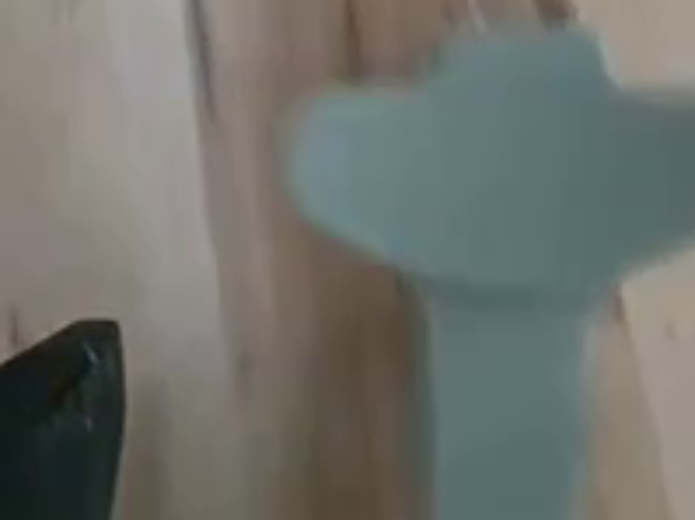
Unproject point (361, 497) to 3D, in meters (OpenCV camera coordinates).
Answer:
(0.002, 0.025, 0.122)

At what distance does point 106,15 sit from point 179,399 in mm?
47

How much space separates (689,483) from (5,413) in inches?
2.91

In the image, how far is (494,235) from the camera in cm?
9.1

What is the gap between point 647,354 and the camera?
0.126m

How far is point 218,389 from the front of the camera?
0.407 ft

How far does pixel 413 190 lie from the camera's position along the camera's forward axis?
0.292 feet

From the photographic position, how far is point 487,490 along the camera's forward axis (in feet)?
0.343

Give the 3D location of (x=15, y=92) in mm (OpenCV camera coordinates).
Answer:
(-39, -20, 132)

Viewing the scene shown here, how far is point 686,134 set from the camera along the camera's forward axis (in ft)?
0.288

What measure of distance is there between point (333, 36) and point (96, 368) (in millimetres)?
57

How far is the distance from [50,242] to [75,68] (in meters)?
0.022

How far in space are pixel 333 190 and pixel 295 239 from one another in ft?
0.133

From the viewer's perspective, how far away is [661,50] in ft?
0.447

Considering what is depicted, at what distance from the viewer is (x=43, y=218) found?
128mm

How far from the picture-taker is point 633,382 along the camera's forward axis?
126 mm

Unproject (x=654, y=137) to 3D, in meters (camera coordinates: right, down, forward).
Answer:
(0.024, -0.010, 0.088)
